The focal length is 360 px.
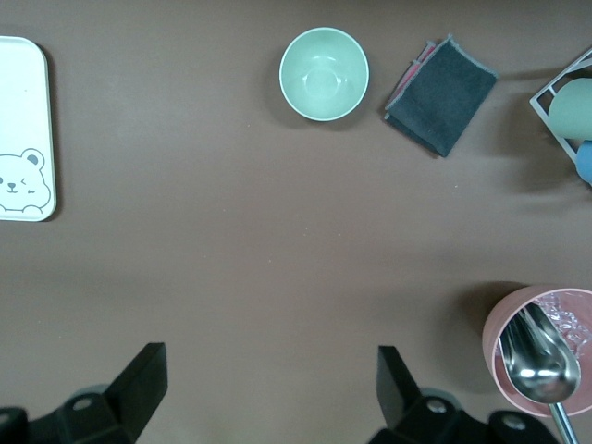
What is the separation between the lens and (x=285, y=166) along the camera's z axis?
0.554 m

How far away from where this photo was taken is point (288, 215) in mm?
567

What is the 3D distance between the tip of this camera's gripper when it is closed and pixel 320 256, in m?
0.417

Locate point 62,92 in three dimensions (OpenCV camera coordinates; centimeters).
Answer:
(-35.5, -19.8, 53.3)

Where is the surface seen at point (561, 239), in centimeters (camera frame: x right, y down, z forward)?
(42.7, 2.5, 57.6)

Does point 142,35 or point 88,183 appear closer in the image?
point 142,35

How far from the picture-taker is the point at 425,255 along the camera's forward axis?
0.579 metres

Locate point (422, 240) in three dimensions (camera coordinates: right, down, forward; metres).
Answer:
(0.199, 0.027, 0.575)

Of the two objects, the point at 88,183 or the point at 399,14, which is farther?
the point at 88,183

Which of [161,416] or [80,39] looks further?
[161,416]

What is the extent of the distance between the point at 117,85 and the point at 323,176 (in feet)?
1.113

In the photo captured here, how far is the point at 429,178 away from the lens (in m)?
0.559

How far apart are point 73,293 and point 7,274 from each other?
0.108 m

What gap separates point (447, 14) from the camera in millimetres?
520

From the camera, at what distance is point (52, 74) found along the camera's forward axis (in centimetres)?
52.9

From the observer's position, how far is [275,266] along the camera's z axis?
0.580 metres

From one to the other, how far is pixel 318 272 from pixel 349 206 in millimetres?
117

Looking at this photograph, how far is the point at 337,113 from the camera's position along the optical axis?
0.511m

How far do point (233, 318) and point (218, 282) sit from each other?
0.066 metres

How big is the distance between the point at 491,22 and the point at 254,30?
0.349 m

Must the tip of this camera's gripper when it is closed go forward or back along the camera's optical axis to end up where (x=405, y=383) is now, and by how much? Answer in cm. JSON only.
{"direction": "back", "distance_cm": 4.6}

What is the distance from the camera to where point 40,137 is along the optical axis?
53.8 centimetres

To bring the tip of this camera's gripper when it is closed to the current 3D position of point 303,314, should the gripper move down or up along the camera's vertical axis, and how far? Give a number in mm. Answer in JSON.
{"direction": "down", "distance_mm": 91}

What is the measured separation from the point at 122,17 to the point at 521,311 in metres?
0.739

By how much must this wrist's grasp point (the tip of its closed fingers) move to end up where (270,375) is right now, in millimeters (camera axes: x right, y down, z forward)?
(-37, 200, 448)
